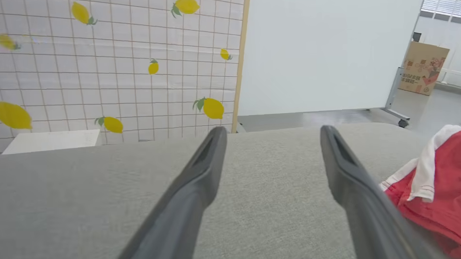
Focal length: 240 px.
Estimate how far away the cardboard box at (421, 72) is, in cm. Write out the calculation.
Real size ≈ 48.9 cm
Opposite edges: (417, 92), (429, 45)
Size in the image = √((429 - 417)² + (92 - 45)²) = 49 px
Distance from the camera = focal length × real size / size in the image = 240 × 48.9 / 49 = 239.5 cm
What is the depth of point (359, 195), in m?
0.073
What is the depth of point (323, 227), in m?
0.252
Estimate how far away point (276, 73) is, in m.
1.128
